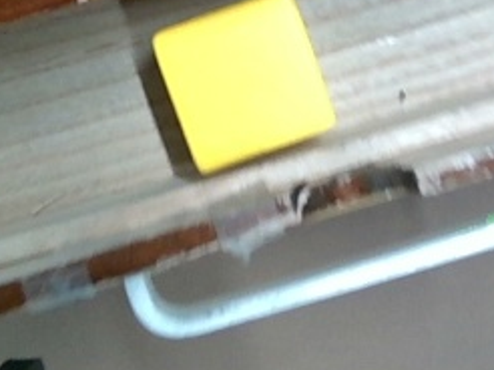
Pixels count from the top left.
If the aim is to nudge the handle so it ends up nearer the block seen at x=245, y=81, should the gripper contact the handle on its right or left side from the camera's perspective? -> Right
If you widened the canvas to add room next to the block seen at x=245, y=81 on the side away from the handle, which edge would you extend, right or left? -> Left
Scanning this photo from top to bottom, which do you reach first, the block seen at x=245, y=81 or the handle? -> The block
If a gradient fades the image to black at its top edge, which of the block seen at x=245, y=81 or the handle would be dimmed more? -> The block
